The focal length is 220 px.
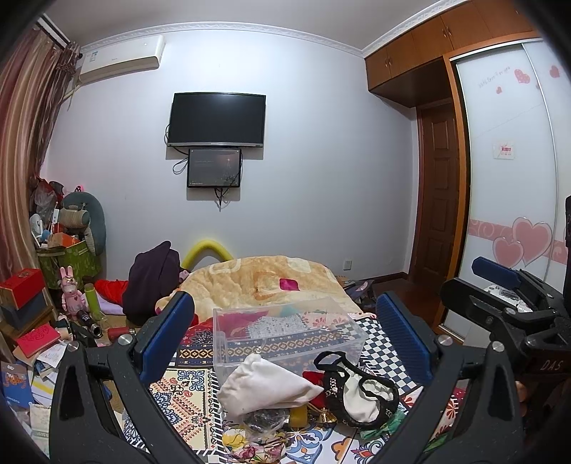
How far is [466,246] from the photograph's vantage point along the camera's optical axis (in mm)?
1064

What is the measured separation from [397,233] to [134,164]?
261.3 centimetres

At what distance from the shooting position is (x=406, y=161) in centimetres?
210.2

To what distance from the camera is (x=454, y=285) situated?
0.097 meters

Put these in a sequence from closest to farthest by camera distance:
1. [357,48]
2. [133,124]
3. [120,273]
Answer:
[133,124]
[120,273]
[357,48]

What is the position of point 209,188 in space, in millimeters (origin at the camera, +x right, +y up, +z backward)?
(-579, 312, -1570)

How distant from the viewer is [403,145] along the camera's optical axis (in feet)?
6.751

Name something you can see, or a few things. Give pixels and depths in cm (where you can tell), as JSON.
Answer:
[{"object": "clear plastic bin", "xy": [286, 332]}, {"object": "patterned mat", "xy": [186, 393], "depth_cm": 25.7}, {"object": "white cloth pouch", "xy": [266, 387], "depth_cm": 21.3}]

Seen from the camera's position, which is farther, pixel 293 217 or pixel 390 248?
pixel 390 248

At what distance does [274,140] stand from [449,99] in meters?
1.873

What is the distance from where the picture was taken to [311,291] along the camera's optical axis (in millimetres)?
900

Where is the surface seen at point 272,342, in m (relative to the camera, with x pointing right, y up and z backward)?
(-0.029, -0.234, -0.415)

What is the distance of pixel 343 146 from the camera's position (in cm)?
183.6

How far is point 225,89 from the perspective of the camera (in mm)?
1446

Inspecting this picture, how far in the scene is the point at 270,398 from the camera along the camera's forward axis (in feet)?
0.669

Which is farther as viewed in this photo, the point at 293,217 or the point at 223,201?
the point at 293,217

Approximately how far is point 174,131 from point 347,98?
5.120 feet

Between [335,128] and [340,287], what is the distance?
143.8 cm
